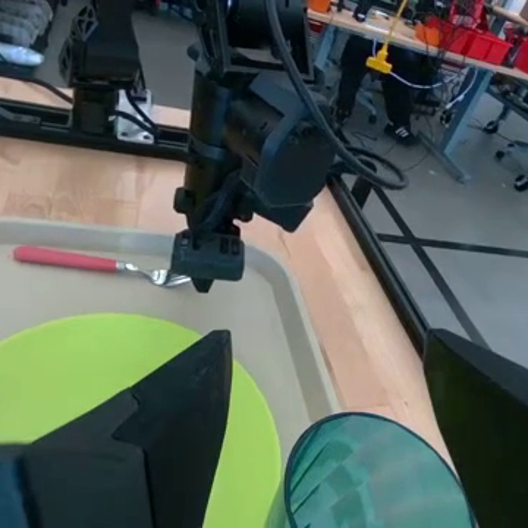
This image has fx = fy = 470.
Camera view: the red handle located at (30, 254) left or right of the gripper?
left

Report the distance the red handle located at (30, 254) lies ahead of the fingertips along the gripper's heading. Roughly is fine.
approx. 33 cm

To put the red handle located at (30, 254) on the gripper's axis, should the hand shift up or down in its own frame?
down

